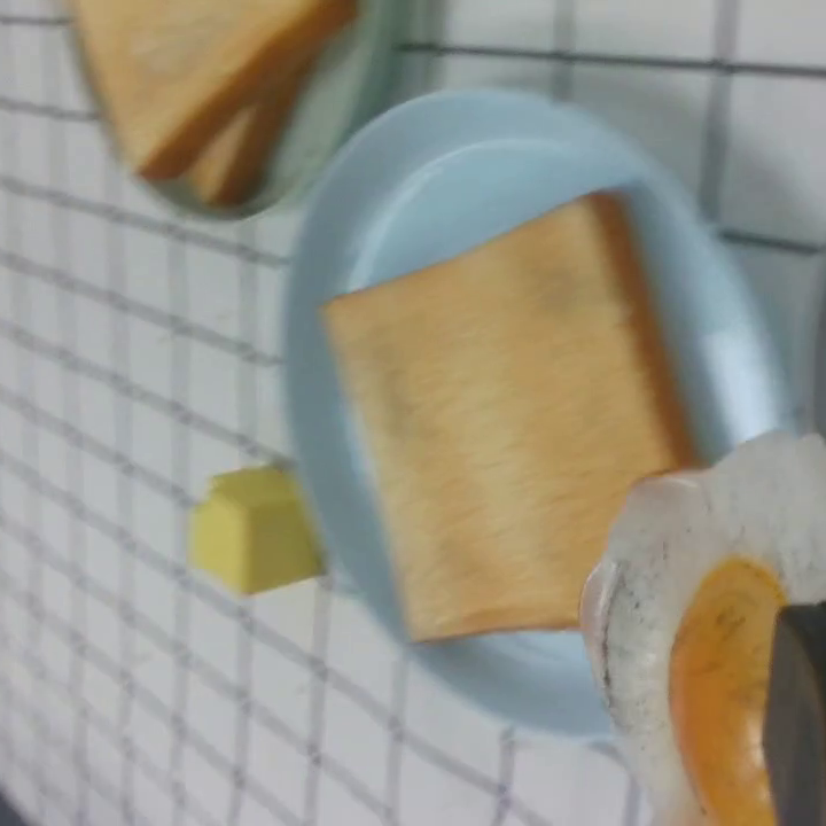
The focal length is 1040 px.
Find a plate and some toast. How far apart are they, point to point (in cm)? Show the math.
Plate: pixel (470, 158), depth ≈ 30.0 cm
Toast: pixel (506, 380), depth ≈ 28.4 cm
Gap in the image plane ≈ 6.5 cm
Depth gap = 30.0 − 28.4 = 1.6 cm
Distance = √(gap in the image plane² + depth gap²) = √(6.5² + 1.6²) = 6.7 cm
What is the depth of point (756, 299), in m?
0.249
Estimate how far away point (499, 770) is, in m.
0.342
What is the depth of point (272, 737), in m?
0.435
